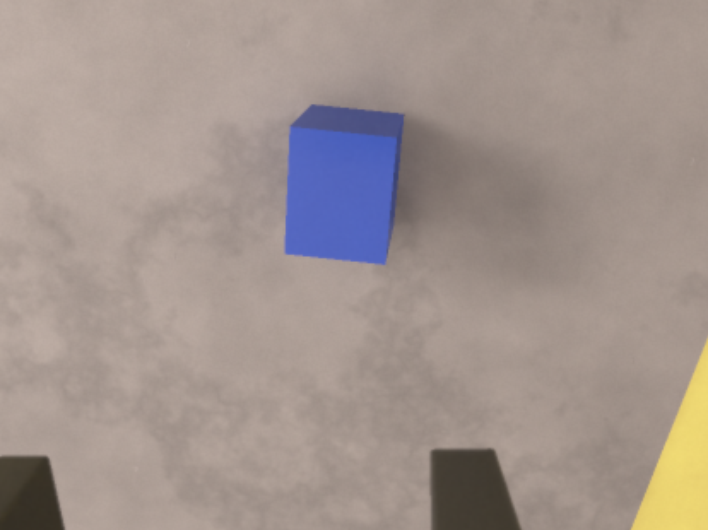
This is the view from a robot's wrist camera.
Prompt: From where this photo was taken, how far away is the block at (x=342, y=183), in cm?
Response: Approximately 27.4 cm.

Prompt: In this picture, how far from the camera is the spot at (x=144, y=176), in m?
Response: Roughly 0.329 m.

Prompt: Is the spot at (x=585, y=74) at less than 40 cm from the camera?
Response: Yes.

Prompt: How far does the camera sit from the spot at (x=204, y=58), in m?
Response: Roughly 0.308 m.

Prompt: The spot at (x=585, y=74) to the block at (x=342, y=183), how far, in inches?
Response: 4.1 in

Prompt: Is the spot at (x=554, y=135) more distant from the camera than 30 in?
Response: No.

